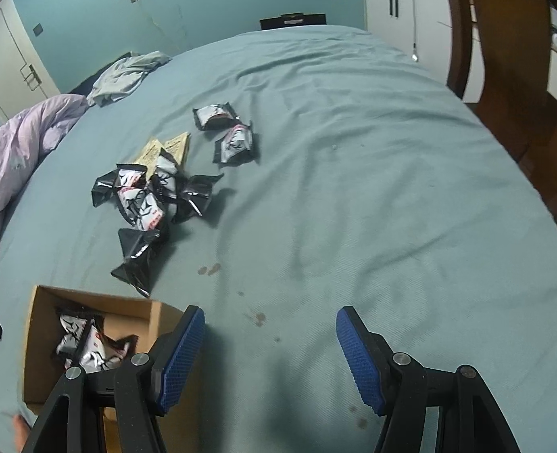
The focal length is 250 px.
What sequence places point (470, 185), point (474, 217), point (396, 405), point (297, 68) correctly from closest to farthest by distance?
1. point (396, 405)
2. point (474, 217)
3. point (470, 185)
4. point (297, 68)

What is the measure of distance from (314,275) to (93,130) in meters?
0.657

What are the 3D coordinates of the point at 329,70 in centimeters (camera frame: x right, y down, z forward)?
(10.1, -30.7, 41.1)

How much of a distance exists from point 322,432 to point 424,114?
41.4 cm

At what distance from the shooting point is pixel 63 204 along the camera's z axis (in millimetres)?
331

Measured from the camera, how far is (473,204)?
0.705 feet

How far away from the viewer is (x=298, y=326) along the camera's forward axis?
0.184m

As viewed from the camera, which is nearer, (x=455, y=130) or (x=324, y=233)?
(x=324, y=233)

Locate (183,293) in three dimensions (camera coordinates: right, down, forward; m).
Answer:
(-0.089, 0.061, 0.214)

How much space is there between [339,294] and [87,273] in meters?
0.294

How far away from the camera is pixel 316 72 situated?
408 millimetres

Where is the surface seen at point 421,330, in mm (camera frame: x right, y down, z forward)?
(116, 81, 164)

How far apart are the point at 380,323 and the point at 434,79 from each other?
50.4cm

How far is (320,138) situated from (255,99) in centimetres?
15.5

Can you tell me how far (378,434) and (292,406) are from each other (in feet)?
0.240

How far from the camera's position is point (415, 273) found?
19.0cm

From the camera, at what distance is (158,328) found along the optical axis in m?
0.129

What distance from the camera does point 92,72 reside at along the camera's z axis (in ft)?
3.961

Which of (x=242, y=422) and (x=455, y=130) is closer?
(x=242, y=422)

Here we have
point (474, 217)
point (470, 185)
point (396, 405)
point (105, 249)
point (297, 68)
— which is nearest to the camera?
point (396, 405)

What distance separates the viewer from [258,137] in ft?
1.023

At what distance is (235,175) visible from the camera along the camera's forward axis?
0.921 ft

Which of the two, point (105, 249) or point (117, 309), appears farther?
point (105, 249)
